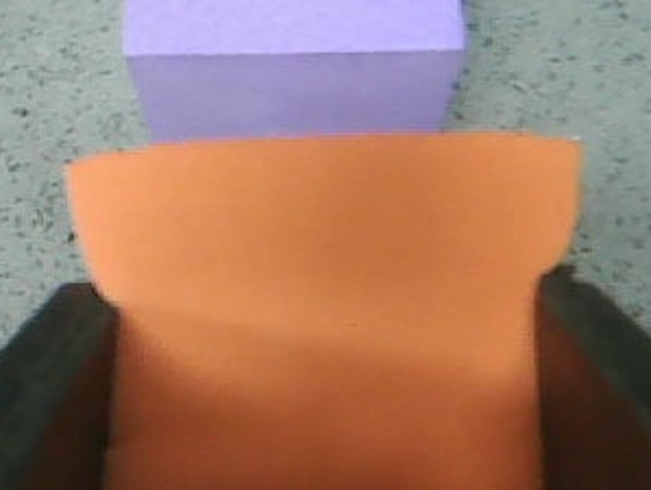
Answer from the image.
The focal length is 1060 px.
Point [434, 186] is at a depth of 11.3 centimeters.
Measured in 3D, the distance from point [464, 216] to point [166, 170] is 3.2 centimeters.
Between point [227, 371] and point [312, 371], the distance is 0.9 centimeters.
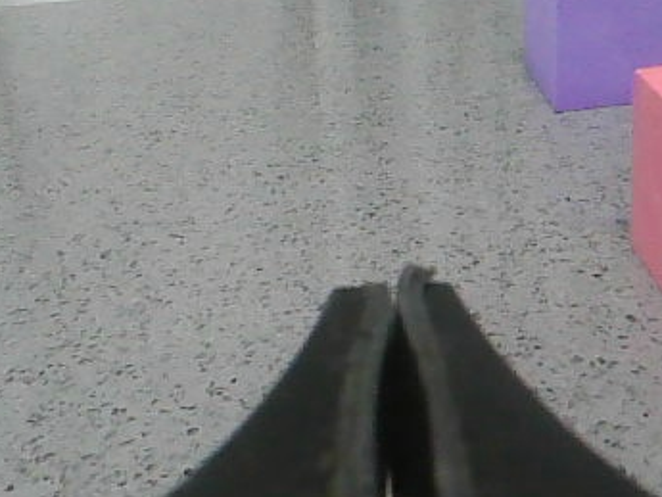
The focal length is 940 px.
Point [294, 471] is at a depth of 7.8 centimeters.
Measured in 3D, the distance from point [505, 325] to point [235, 100] is 21.6 centimeters.
Between point [553, 70] and point [294, 471], the distance is 33.1 centimeters.
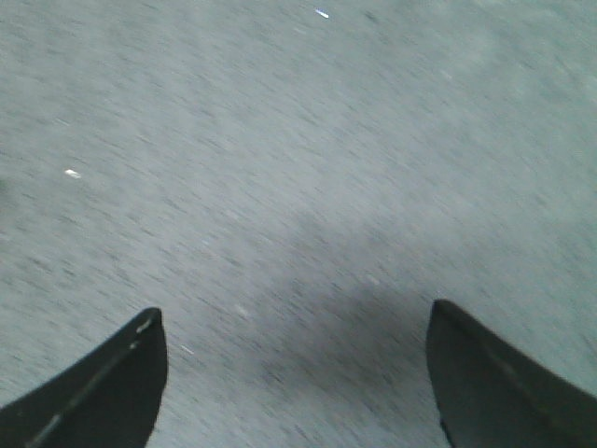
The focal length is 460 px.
Point [73, 135] is at a depth of 31.2 centimeters.
Measured in 3D, the distance from point [29, 34] to point [73, 135] is 9.2 centimeters.
Between point [491, 296] and point [384, 115], the distance is 15.2 centimeters.
